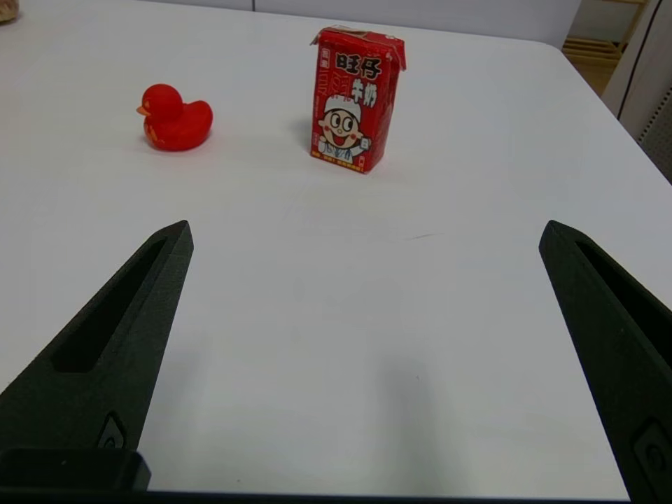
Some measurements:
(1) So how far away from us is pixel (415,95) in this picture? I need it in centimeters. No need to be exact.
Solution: That's 45 centimeters.
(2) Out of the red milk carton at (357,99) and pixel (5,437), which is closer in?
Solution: That's pixel (5,437).
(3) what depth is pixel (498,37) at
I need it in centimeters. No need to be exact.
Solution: It's 62 centimeters away.
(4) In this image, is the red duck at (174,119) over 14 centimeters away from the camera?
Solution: Yes
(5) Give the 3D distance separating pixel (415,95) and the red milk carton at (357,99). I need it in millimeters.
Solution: Roughly 170 millimeters in a straight line.
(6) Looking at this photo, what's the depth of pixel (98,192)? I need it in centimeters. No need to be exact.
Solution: Maybe 29 centimeters.
